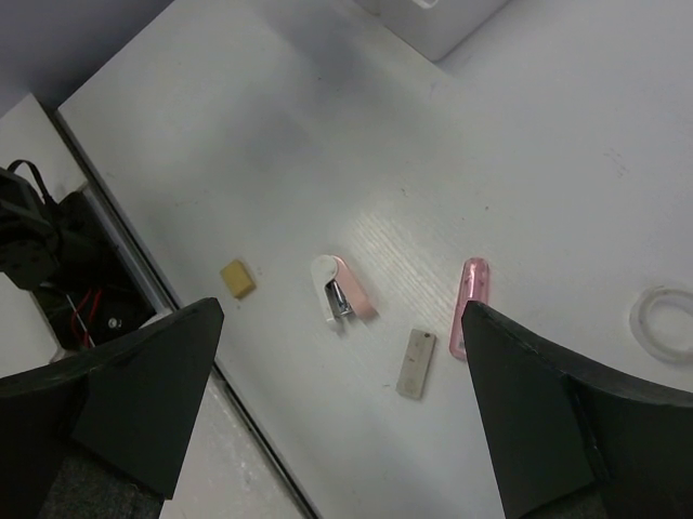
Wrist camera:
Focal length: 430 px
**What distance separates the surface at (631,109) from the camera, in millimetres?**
368 mm

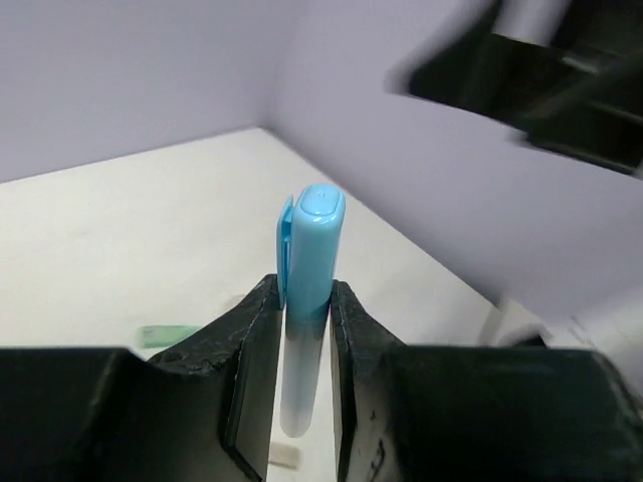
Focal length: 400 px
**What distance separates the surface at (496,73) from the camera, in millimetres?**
252 mm

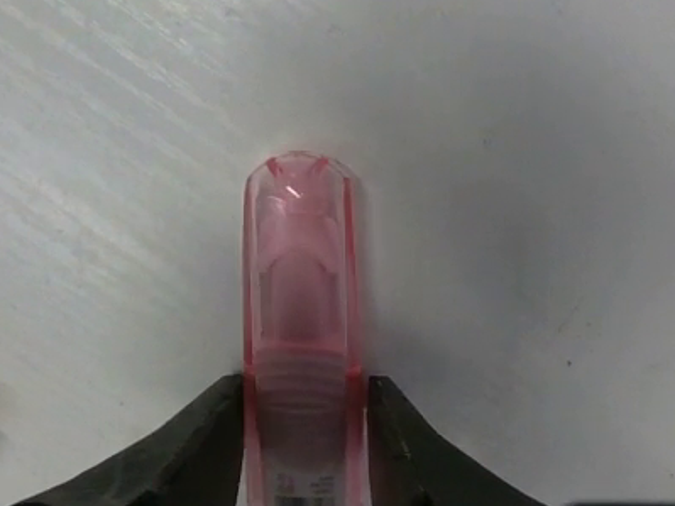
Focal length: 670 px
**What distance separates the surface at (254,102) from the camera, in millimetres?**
128 mm

